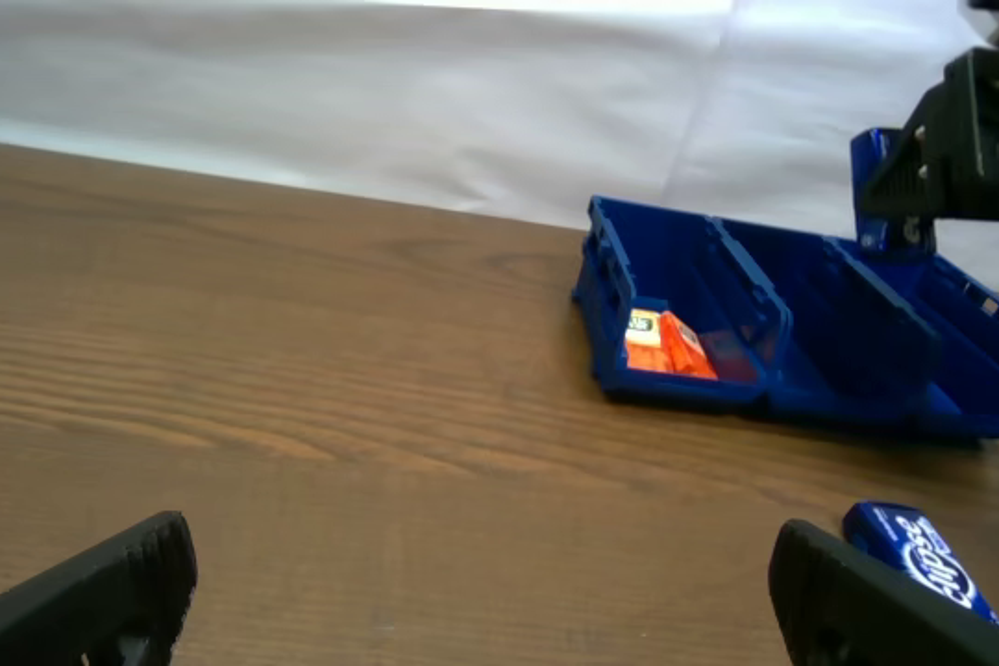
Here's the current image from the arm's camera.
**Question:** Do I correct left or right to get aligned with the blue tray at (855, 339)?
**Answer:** Right, no doubt.

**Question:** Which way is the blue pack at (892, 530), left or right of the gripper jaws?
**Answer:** Right, judging by the image.

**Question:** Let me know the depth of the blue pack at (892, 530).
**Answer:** Approximately 30.3 cm.

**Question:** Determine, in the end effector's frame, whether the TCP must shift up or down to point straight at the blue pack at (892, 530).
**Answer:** Move the gripper down.

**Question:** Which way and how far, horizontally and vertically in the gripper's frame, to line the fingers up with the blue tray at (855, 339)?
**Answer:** Shift 25.5 cm right and 11.9 cm down.

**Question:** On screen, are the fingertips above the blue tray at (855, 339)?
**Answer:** No.

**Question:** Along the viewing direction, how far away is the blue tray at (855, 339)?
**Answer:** I'd estimate 42.5 cm.

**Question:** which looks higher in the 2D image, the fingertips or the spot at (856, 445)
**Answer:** In the 2D image, the spot at (856, 445) appears higher than the fingertips.

